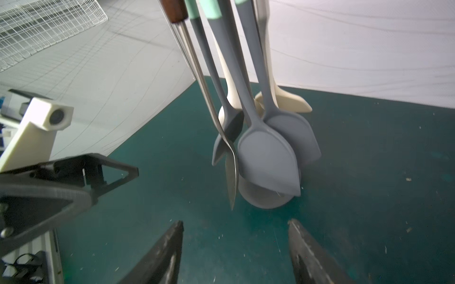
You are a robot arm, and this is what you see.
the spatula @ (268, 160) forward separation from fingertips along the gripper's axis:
12.5 centimeters
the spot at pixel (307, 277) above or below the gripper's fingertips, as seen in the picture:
below
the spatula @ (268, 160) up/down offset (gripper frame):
3.7 centimeters down
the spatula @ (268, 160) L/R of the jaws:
right
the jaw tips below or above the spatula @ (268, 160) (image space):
below
